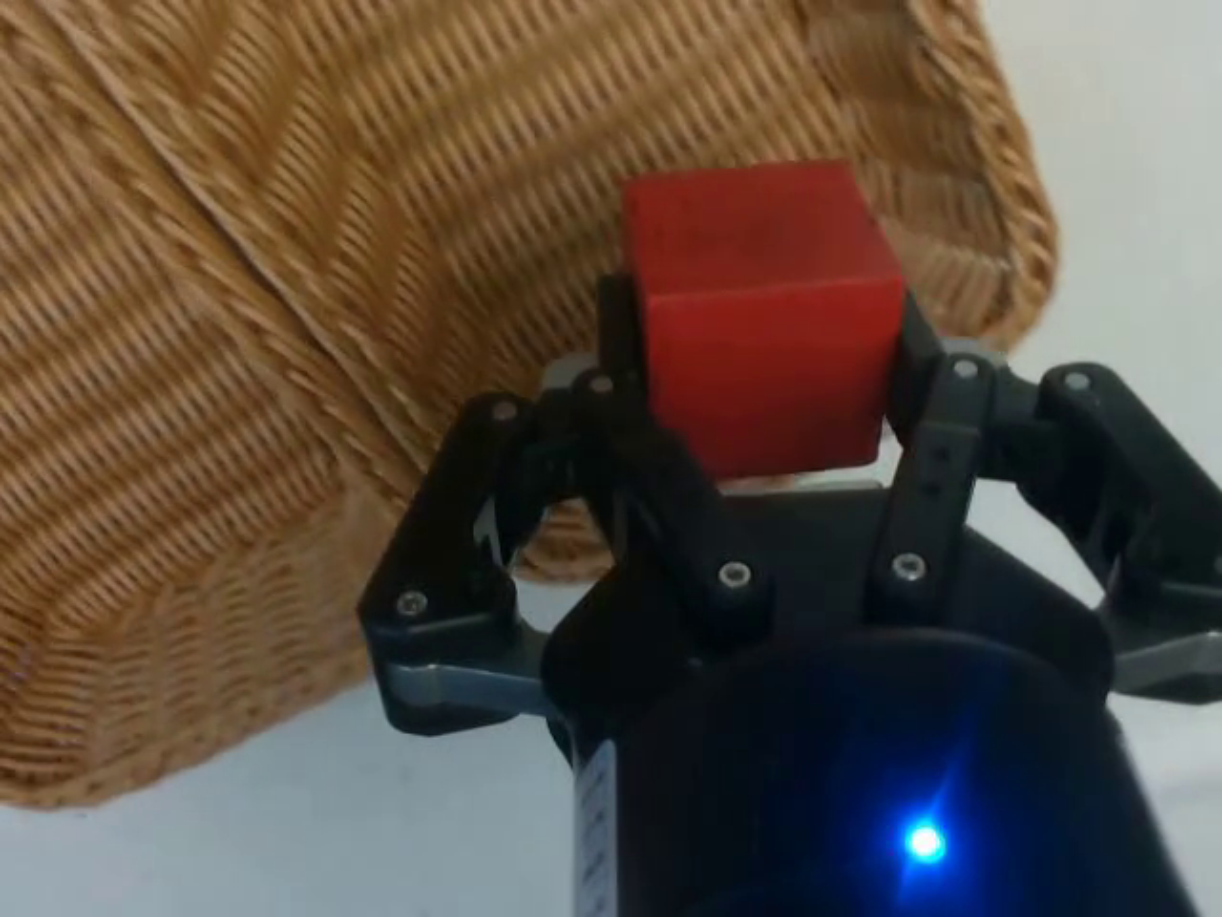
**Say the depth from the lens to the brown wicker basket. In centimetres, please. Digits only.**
29.4

